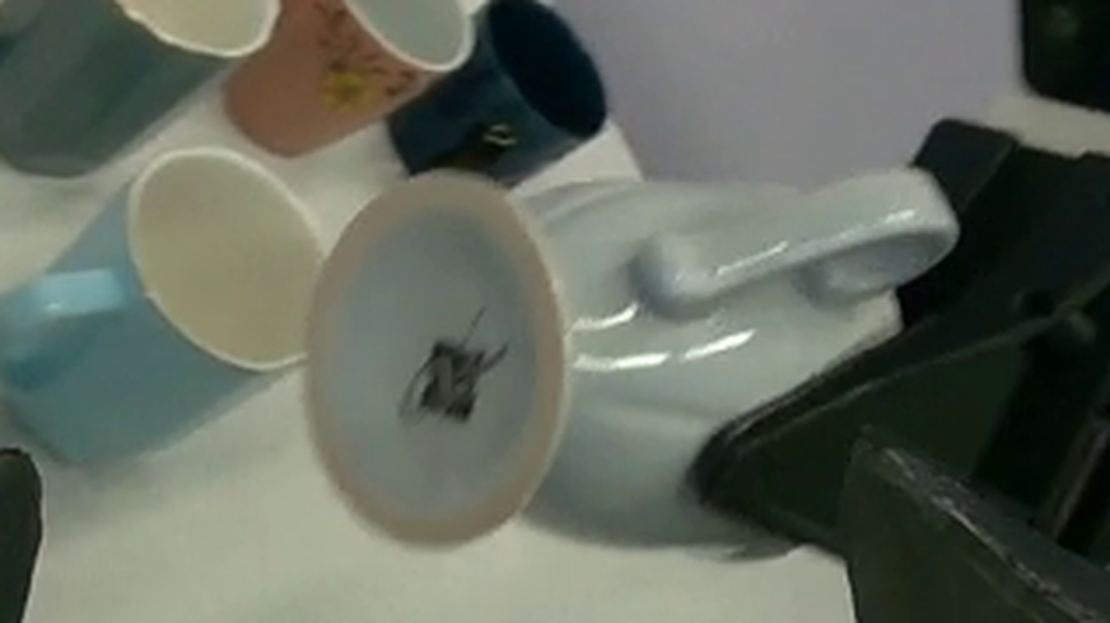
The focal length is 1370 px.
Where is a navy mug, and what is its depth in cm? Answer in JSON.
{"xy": [498, 127], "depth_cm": 67.9}
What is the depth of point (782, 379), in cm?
25.6
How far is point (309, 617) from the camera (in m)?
0.54
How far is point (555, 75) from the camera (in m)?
0.75
